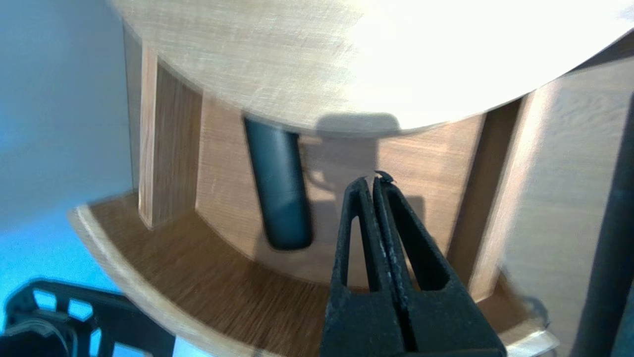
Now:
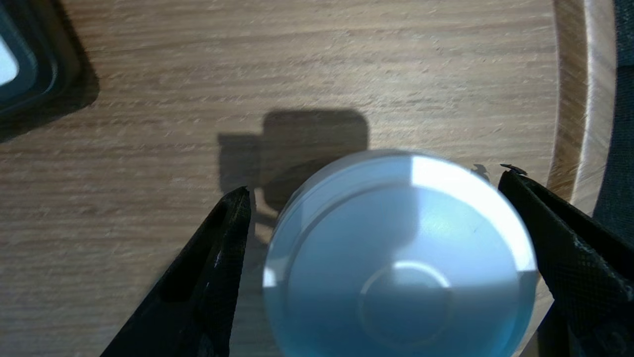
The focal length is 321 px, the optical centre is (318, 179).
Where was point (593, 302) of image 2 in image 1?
on the gripper
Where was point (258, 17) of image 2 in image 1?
out of view
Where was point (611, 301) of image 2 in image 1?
on the gripper
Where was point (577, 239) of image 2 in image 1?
on the gripper
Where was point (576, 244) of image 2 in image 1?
on the gripper
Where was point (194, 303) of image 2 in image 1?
on the gripper
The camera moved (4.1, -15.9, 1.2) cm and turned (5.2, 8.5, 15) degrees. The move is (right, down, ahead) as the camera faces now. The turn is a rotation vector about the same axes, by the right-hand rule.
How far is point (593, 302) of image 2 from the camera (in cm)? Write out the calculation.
Match in image 1: it moves with the camera, so can't triangulate
Depth: about 6.5 cm
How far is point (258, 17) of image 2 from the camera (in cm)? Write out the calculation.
Match in image 1: out of view, so can't triangulate
Depth: about 13.8 cm
